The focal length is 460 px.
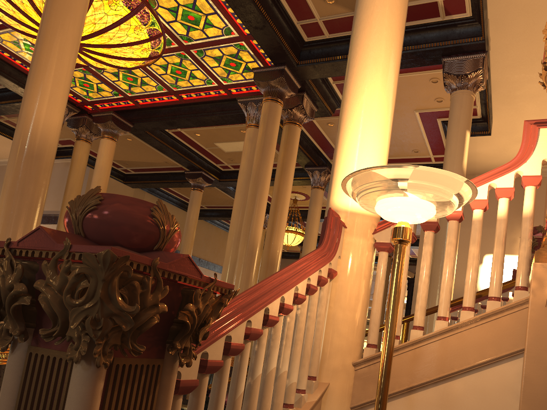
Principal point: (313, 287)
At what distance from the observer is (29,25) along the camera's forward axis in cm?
732

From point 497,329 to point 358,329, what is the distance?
757mm

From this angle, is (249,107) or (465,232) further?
(465,232)

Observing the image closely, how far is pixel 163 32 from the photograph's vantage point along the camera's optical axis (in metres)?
7.72

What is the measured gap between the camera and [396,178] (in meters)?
1.79

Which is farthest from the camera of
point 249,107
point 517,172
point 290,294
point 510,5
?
point 249,107

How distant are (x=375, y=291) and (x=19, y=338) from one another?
6.59 feet

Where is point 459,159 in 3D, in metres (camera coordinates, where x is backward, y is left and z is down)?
(-6.93, -2.20, -1.92)

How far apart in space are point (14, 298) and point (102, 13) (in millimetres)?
7698

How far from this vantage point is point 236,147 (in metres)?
12.4

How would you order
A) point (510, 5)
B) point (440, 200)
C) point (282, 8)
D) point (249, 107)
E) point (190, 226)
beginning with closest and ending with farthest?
point (440, 200) < point (510, 5) < point (282, 8) < point (249, 107) < point (190, 226)

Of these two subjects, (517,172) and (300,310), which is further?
(517,172)

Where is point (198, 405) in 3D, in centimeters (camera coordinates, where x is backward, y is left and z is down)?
(-163, 38, 41)

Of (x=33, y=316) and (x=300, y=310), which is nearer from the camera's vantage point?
(x=33, y=316)

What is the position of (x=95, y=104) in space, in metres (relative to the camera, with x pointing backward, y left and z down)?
(-10.81, 5.06, -4.27)

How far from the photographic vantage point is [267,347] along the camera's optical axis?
2.13 meters

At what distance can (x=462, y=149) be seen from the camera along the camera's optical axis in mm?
6947

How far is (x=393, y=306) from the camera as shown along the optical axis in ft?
6.35

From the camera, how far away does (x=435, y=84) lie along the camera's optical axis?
8406 millimetres

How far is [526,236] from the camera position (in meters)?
2.50

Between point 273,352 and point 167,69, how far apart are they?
8.69 m

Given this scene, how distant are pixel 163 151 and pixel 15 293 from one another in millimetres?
12555

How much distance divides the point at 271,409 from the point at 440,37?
264 inches
